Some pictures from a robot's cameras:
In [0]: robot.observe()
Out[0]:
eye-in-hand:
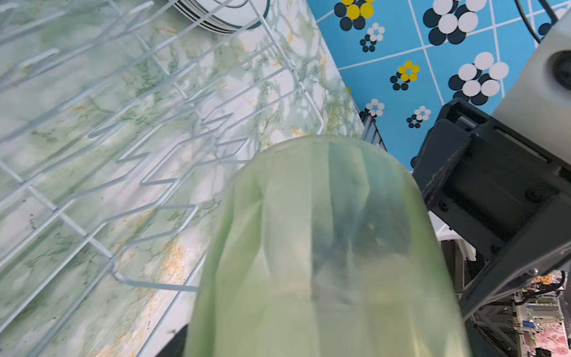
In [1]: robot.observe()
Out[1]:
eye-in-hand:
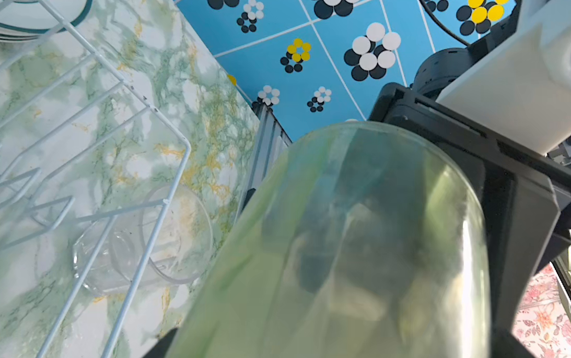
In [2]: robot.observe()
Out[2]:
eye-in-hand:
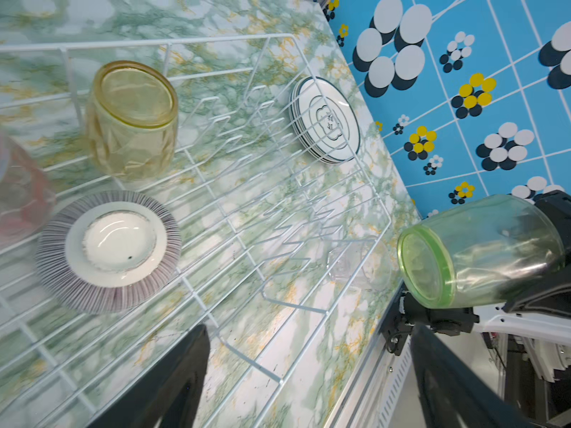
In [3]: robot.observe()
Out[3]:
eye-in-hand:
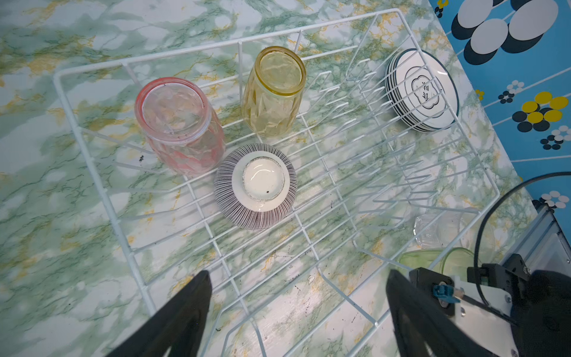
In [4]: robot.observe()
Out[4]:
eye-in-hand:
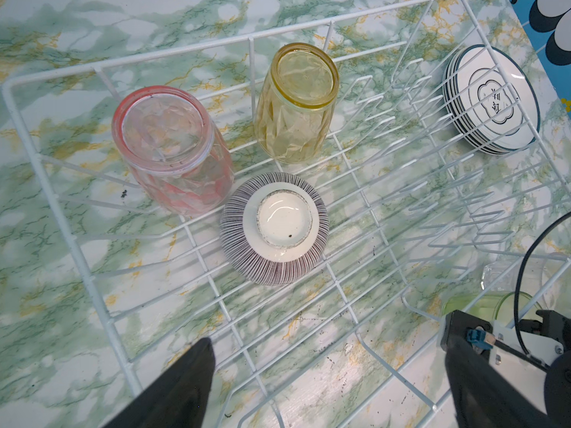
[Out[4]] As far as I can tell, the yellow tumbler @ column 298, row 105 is 8.5 in from the camera.
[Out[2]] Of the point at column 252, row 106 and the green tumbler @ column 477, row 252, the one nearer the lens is the green tumbler @ column 477, row 252.
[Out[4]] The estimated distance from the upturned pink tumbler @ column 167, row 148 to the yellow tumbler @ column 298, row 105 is 4.1 in.
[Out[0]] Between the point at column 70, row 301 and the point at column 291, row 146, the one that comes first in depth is the point at column 291, row 146.
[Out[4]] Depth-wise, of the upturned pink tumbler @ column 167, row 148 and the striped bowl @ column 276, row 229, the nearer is the upturned pink tumbler.
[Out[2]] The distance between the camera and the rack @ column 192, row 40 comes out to 9.8 in.
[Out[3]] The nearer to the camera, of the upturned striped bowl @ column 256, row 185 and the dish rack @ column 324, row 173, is the upturned striped bowl.
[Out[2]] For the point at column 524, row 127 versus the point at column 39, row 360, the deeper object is the point at column 524, row 127.
